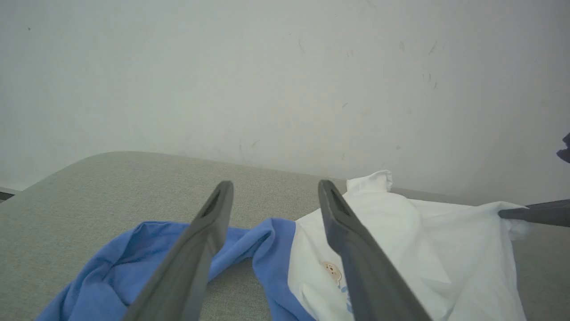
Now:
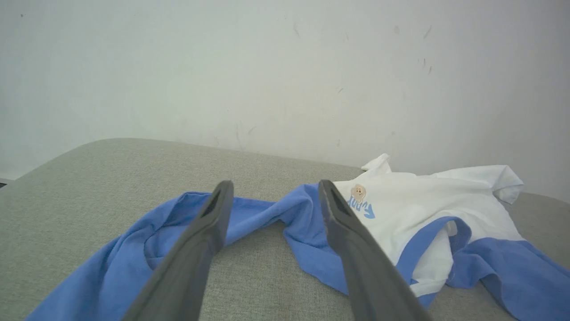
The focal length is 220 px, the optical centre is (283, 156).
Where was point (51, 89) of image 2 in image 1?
[56, 100]
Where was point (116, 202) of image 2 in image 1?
[116, 222]
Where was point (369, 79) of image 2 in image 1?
[374, 93]
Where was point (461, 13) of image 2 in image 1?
[466, 28]
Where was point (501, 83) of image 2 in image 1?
[508, 98]
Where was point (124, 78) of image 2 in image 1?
[128, 91]
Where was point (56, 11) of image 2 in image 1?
[62, 24]
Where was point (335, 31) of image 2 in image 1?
[340, 46]
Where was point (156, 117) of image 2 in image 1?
[159, 129]
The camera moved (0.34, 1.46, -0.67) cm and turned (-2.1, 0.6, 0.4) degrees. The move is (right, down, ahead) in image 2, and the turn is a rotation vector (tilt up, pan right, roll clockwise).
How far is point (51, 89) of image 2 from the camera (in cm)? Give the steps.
Match in image 1: (56, 100)
Lens distortion: too large to triangulate
Depth ≈ 56.2 cm
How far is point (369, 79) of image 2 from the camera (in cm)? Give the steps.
Match in image 1: (374, 93)
Lens distortion: small
With the camera's turn undone = (374, 93) rotated by (2.1, -0.6, -0.4) degrees = (372, 84)
Disparity in y = 84 - 79 = 5 px, too small to triangulate
Depth ≈ 49.0 cm
